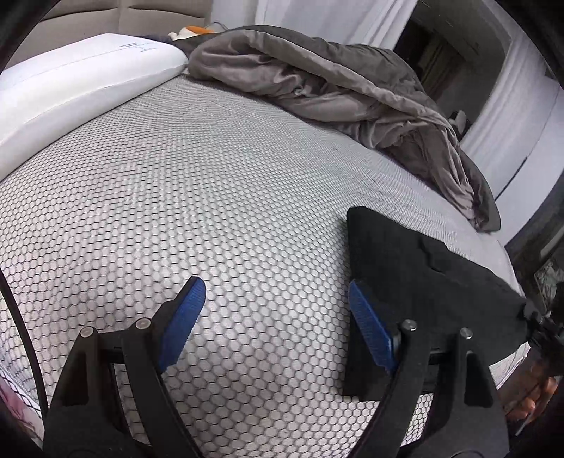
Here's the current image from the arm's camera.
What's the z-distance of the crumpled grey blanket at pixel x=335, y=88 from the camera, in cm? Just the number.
51.9
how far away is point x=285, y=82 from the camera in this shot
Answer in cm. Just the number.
53.5
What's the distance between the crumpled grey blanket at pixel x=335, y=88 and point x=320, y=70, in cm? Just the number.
6.9
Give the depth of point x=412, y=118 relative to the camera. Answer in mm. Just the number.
541
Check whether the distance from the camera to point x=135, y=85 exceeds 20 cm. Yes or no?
Yes
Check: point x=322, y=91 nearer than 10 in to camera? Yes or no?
No
